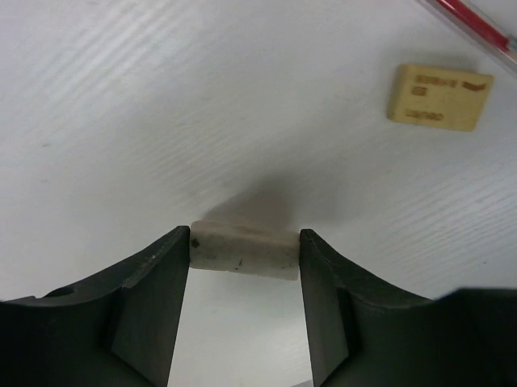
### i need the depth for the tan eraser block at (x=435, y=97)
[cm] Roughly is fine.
Depth: 12 centimeters.

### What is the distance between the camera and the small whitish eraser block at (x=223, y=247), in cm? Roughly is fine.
Somewhere near 15 centimeters.

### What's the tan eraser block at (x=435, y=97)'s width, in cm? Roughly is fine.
About 2 centimeters, judging by the image.

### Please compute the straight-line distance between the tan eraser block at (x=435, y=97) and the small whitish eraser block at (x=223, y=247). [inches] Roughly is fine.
That's roughly 4 inches.

